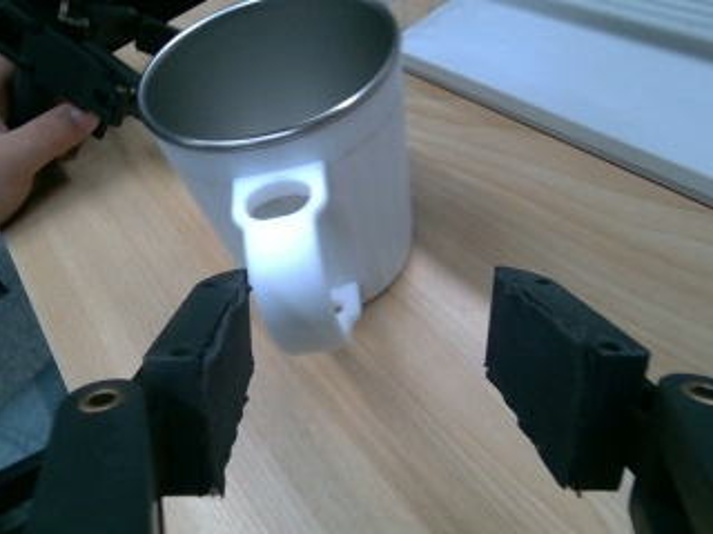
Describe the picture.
A white mug with a metal interior stands on a light wooden table, with black gripper jaws in the foreground and part of a hand by some black equipment at the left.
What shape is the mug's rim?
The mug's rim is round.
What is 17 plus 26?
17 plus 26 is 43.
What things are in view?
In view are a white mug with a metal rim, black gripper jaws, a wooden table, part of a hand, some black equipment and a pale flat object.
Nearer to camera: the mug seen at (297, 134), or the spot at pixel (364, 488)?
the mug seen at (297, 134)
